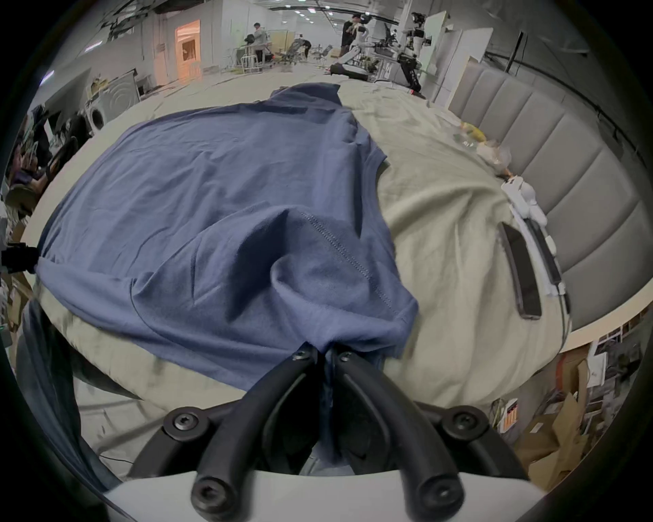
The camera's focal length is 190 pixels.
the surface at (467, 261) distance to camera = 18.4cm
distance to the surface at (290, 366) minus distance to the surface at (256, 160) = -13.2cm
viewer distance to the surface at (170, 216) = 15.7cm
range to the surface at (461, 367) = 12.6cm
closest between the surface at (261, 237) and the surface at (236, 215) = The surface at (261, 237)
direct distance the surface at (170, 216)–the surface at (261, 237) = 12.5cm
